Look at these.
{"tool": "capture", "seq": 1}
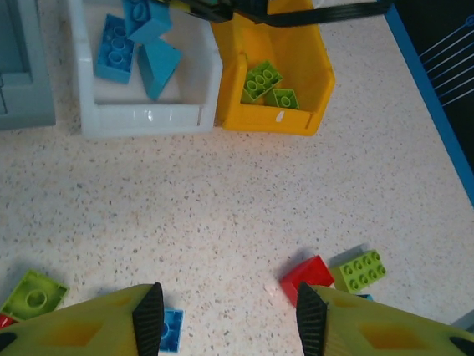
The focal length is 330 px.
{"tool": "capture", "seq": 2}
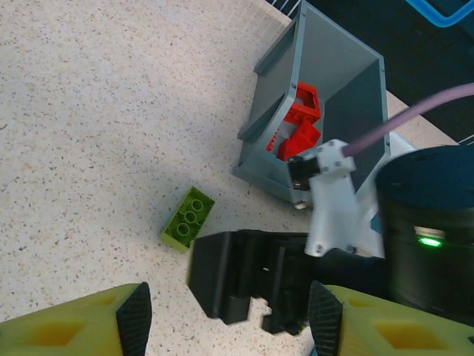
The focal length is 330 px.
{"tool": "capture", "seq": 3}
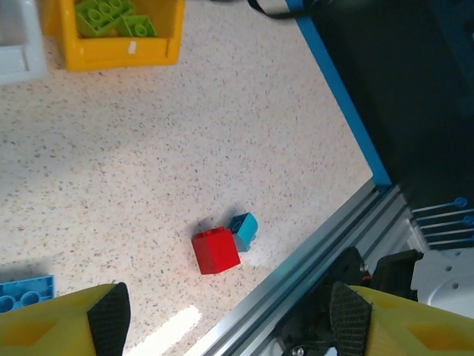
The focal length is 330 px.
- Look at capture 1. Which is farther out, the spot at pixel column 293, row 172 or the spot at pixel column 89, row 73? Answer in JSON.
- {"value": "spot at pixel column 293, row 172"}
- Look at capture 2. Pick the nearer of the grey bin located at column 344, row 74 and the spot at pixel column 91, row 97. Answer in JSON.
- {"value": "spot at pixel column 91, row 97"}
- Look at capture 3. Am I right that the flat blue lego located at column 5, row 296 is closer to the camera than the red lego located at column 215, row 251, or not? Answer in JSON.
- {"value": true}
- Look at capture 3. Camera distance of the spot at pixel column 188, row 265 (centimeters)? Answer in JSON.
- {"value_cm": 33.6}
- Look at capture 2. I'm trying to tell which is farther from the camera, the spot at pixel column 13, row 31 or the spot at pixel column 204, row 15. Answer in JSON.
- {"value": "spot at pixel column 204, row 15"}
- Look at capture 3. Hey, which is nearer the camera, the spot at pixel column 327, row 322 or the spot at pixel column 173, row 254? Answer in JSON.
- {"value": "spot at pixel column 173, row 254"}
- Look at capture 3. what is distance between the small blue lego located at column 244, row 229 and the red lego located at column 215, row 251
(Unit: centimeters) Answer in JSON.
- {"value_cm": 4.6}
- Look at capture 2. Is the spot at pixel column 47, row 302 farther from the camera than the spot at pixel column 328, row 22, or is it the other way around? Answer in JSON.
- {"value": "spot at pixel column 328, row 22"}
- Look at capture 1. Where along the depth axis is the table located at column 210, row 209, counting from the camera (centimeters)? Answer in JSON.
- {"value_cm": 32.6}
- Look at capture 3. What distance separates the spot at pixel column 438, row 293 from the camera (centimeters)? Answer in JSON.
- {"value_cm": 29.0}
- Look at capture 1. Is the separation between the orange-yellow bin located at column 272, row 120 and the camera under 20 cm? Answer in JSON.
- {"value": false}
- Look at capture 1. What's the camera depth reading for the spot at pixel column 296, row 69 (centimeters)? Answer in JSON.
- {"value_cm": 40.5}
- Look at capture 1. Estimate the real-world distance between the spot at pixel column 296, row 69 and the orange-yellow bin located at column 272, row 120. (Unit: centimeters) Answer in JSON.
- {"value_cm": 9.4}
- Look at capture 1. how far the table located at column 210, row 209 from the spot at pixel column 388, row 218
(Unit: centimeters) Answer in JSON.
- {"value_cm": 25.7}
